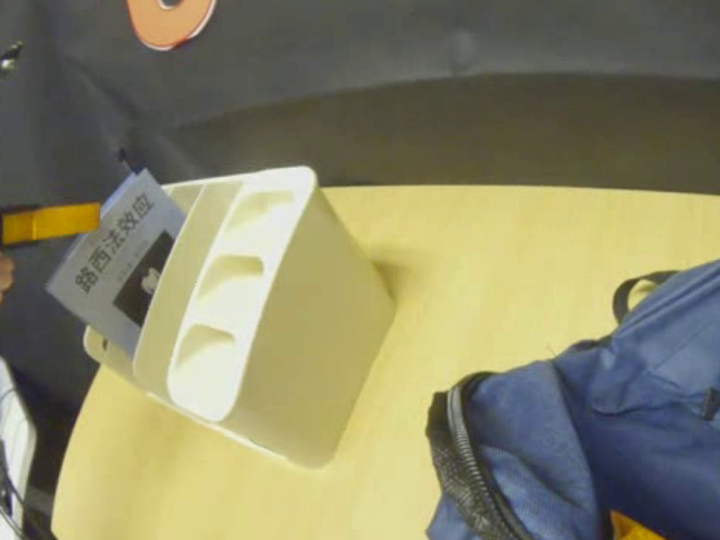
What depth would a depth sensor at the camera report for the white bookshelf at (270,326)? A rough figure will do.
Answer: It's 406 millimeters away.
Tell me the depth offset from point (406,317) to point (217,166). A rough figure will do.
Answer: I'd say 392 millimeters.
Of the two, point (162,211) and point (239,354), which one is farther back?
Answer: That's point (162,211).
How far back from the lens is point (368,325)? A rough figure will do.
Answer: Approximately 520 millimeters.
What's the 3D distance point (217,166) to the white bookshelf at (270,326)? A rough figure will do.
Answer: About 634 millimeters.
Camera-wise, point (219,371) or point (174,490), which is closer?
Answer: Point (219,371).
Using depth, how far is point (174,490) from point (162,211)? A rough figure will do.
Answer: About 372 millimeters, straight-line.
